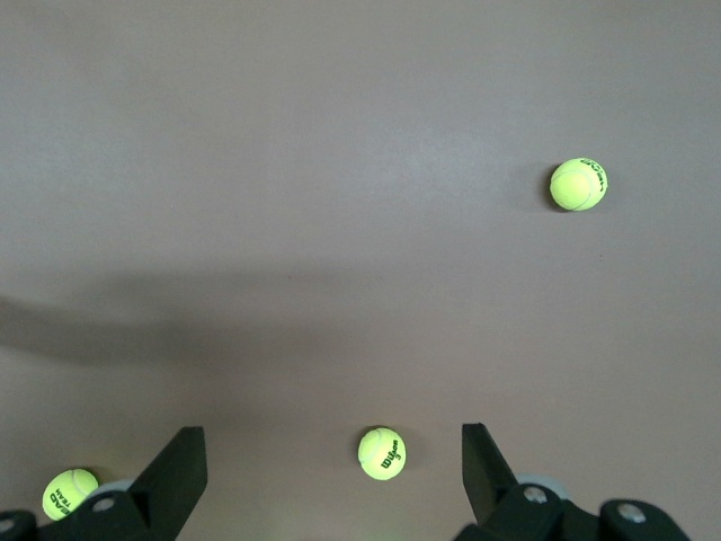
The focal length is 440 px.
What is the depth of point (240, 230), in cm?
60.6
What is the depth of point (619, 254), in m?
0.601
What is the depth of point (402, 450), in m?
0.612
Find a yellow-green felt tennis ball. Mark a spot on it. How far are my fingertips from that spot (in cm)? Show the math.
Where the fingertips would meet: pixel (334, 431), depth: about 16.4 cm
Yellow-green felt tennis ball: pixel (381, 450), depth: about 59.8 cm
Forward = object depth - fingertip depth = 59.8 - 16.4 = 43.4 cm
Right of the fingertips: about 3.6 cm
Down from the fingertips: about 18.5 cm
Total distance = sqrt(forward^2 + right^2 + down^2) = sqrt(43.4^2 + 3.6^2 + 18.5^2) = 47.3 cm
